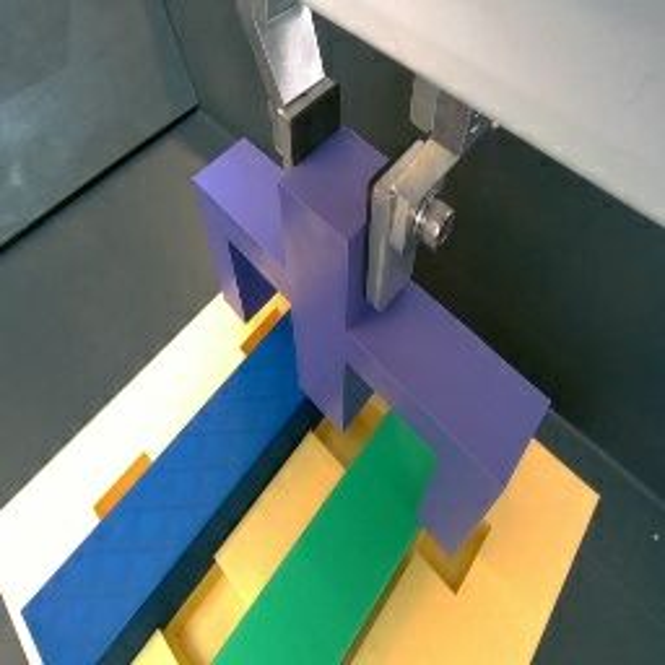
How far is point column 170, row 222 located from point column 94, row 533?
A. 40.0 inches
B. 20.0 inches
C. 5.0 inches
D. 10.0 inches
D
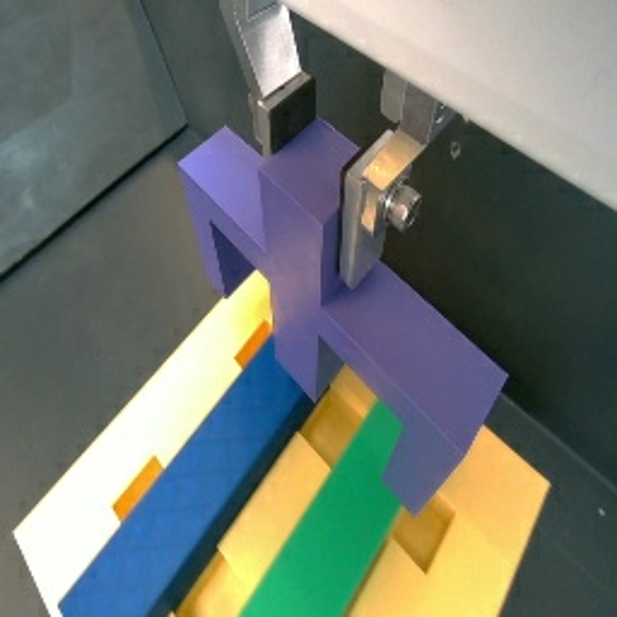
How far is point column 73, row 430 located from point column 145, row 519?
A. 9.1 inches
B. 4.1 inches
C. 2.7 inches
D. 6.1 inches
D
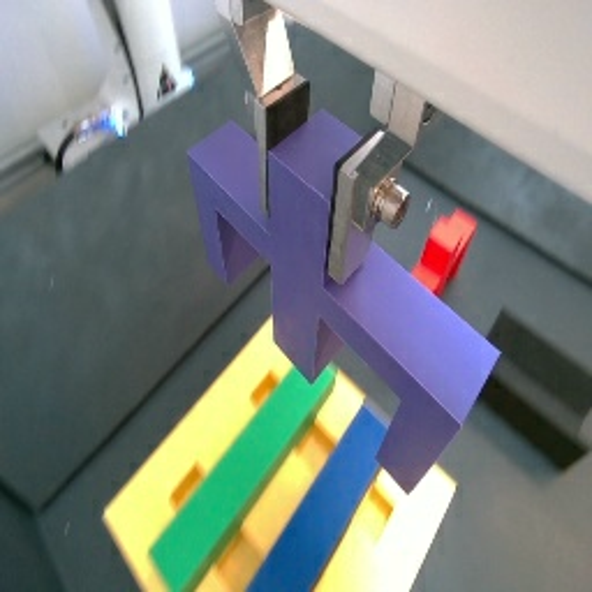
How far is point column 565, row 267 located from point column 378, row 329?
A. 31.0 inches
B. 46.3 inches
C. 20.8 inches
C
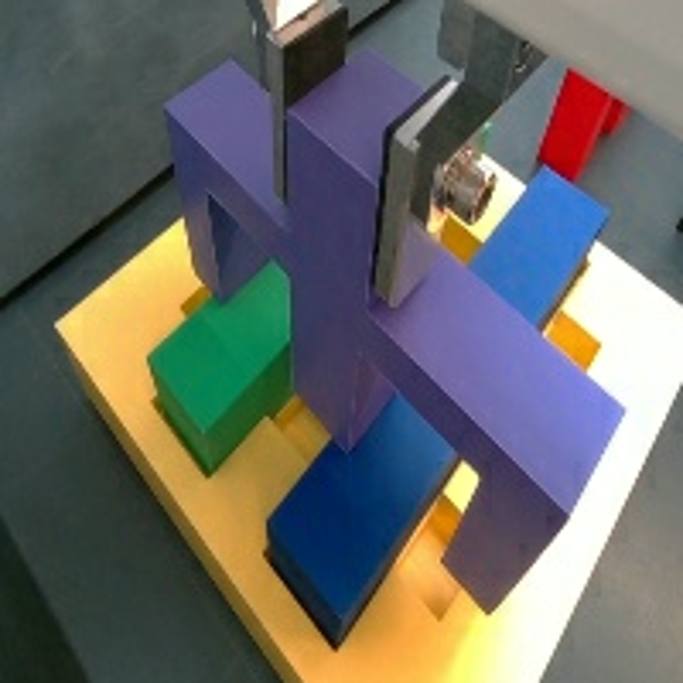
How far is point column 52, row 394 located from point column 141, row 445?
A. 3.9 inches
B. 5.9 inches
A
